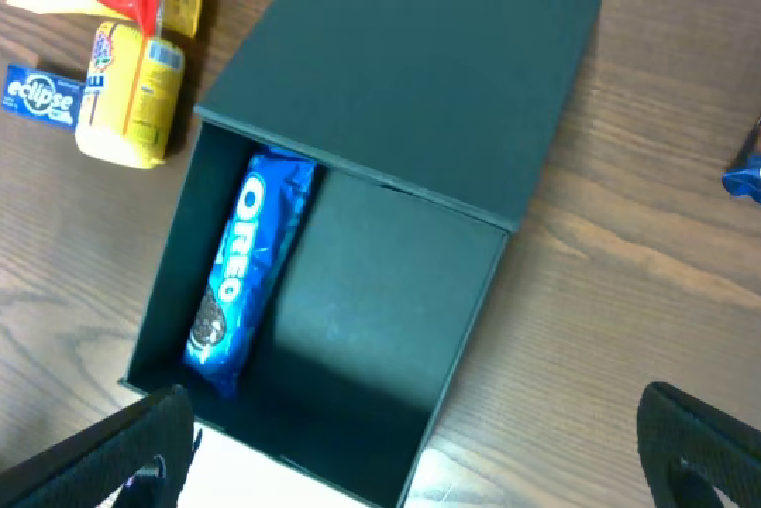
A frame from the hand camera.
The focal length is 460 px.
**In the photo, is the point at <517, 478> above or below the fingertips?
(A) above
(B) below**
B

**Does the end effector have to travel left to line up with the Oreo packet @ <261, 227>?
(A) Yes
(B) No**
A

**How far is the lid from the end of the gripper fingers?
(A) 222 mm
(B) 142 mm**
A

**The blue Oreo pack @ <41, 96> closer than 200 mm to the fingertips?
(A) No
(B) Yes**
A

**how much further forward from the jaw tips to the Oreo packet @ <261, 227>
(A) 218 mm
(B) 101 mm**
A

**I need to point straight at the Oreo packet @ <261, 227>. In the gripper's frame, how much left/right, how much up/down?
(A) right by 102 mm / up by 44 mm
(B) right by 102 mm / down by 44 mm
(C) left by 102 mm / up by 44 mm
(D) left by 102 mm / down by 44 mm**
D

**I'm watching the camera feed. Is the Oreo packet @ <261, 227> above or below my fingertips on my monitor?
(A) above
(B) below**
A

